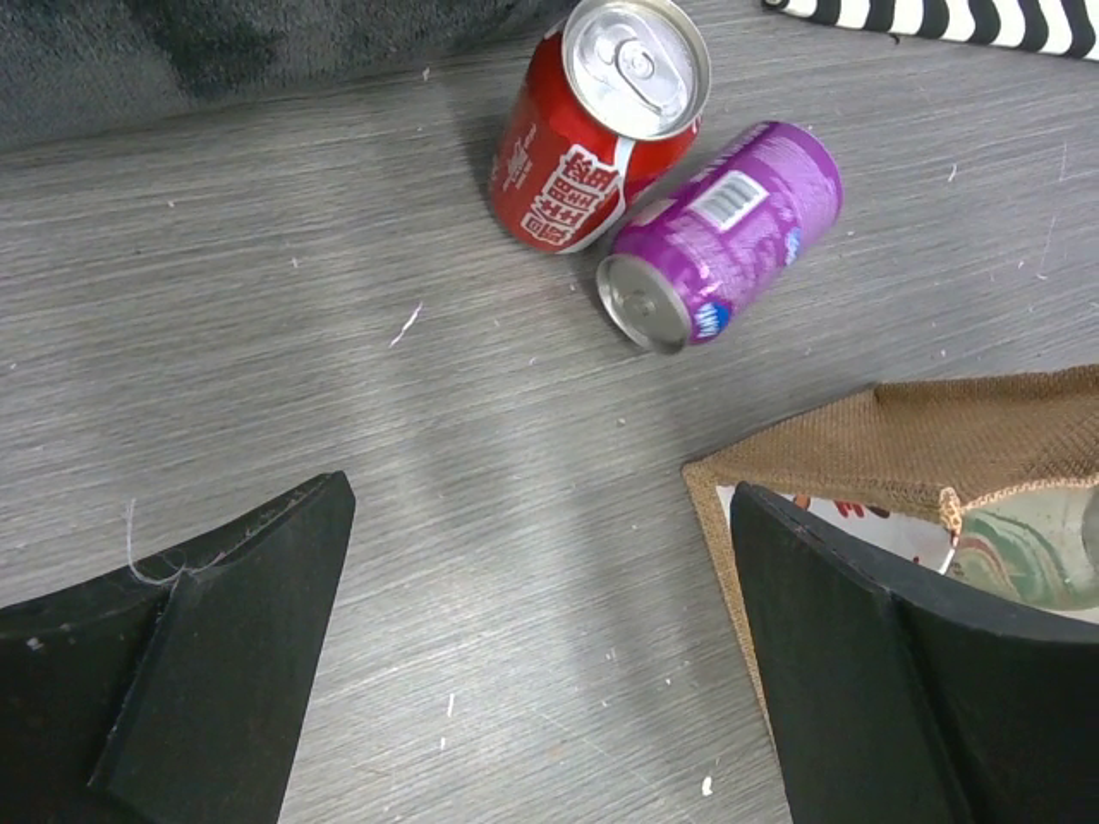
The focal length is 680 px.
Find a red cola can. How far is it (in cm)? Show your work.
Pixel: (615, 84)
Endpoints: (532, 56), (655, 179)
Span in pixels = sqrt((655 - 532)**2 + (179 - 56)**2) = 174 px
True span ~ 5.9 cm
Distance = focal length * true span / span in pixels = 680 * 5.9 / 174 = 23.1 cm
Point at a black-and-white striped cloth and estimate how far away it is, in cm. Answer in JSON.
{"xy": [1051, 26], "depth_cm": 41.9}
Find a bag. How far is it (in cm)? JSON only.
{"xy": [914, 455], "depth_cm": 27.1}
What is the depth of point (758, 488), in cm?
13.7
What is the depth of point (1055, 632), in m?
0.07
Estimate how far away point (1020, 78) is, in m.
0.43
